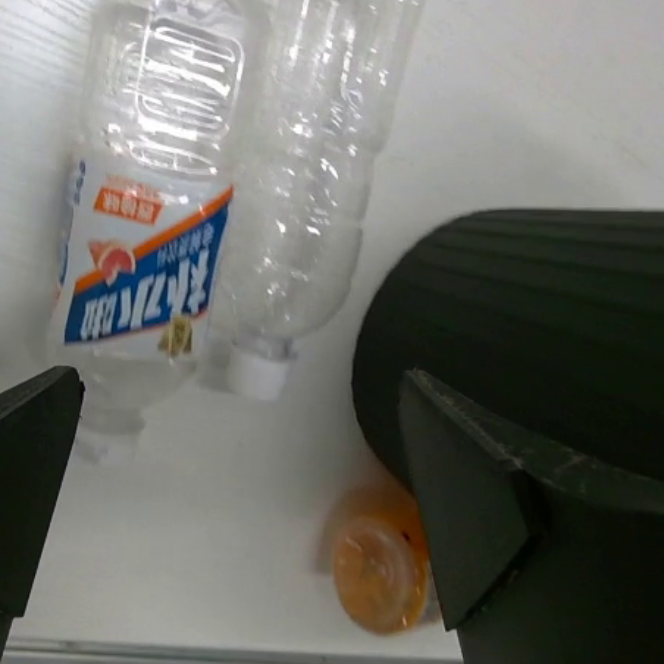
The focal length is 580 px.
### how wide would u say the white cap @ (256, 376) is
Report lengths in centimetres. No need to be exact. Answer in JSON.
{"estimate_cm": 3}

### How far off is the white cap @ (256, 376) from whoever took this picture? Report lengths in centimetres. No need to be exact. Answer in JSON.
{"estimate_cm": 27}

